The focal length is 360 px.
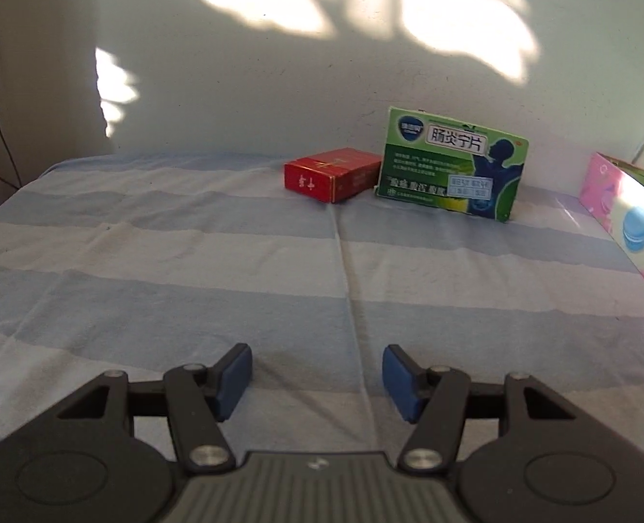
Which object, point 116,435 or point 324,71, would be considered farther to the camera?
point 324,71

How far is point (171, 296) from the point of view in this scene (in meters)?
0.20

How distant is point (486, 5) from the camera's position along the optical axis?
0.28 metres

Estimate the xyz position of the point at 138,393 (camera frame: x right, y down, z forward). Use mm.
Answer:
(-50, 36, 85)

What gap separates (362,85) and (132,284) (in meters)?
0.30

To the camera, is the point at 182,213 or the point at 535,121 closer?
the point at 182,213

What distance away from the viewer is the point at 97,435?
0.193ft

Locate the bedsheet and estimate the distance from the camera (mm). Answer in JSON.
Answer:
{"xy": [179, 266], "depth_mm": 218}

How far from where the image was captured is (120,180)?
12.82 inches

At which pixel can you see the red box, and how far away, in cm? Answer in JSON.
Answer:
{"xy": [332, 174], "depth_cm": 28.8}

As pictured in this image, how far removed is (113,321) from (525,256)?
28.8 centimetres

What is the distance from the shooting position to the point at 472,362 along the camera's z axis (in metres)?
0.17

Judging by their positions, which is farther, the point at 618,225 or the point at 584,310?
the point at 618,225

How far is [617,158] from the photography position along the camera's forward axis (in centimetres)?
36.9

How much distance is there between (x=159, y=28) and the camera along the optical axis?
0.31 m

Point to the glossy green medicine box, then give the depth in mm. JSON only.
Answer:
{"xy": [453, 172], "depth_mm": 287}

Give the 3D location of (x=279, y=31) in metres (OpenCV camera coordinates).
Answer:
(-0.043, -0.238, 0.319)

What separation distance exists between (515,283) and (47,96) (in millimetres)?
559

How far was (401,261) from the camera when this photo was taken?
9.35 inches

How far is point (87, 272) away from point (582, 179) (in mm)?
563
